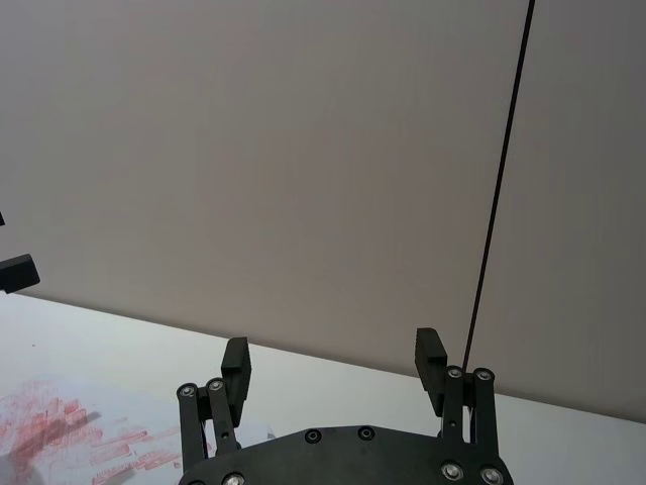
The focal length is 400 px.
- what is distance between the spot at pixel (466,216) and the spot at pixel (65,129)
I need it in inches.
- 20.1 in
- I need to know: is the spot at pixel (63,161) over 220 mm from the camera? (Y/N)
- Y
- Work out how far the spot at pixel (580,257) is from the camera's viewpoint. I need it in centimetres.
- 40.0 cm
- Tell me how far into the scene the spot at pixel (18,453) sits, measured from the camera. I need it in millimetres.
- 343 mm
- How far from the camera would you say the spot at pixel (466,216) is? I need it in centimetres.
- 41.8 cm
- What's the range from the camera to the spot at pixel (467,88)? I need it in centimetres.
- 38.4 cm
